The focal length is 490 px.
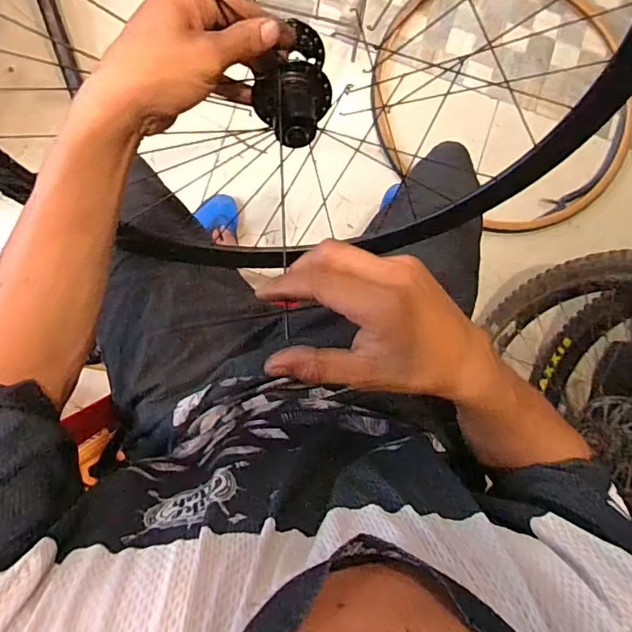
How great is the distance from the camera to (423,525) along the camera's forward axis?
0.283 m

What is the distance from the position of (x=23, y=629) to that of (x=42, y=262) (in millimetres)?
214

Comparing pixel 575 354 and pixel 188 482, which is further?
pixel 575 354

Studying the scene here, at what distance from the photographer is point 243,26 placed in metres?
0.323

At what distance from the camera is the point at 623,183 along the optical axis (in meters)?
1.214

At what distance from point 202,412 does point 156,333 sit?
110 mm

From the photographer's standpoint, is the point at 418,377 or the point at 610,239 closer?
the point at 418,377

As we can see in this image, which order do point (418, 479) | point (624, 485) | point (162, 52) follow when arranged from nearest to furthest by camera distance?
1. point (162, 52)
2. point (418, 479)
3. point (624, 485)

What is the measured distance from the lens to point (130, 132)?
31.6 centimetres

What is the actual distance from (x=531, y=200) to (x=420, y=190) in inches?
25.76

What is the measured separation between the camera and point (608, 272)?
90.0 cm

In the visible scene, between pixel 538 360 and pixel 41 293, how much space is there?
1.074m

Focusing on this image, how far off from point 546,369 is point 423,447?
2.718 feet

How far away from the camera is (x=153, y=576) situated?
0.244 metres

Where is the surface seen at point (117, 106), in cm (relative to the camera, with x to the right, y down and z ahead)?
(-12.4, -13.0, 30.0)

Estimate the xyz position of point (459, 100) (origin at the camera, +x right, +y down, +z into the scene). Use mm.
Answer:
(350, -529, 1180)

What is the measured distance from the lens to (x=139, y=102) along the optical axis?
0.995 ft

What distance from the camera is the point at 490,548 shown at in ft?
0.904

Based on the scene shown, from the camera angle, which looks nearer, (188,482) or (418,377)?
(418,377)

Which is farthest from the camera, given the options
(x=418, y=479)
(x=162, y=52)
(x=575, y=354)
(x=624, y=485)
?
(x=575, y=354)

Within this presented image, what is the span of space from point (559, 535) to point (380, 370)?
152 mm

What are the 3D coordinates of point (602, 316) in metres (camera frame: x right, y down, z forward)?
(0.585, 0.001, 1.008)

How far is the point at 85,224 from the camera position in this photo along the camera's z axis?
1.099 feet
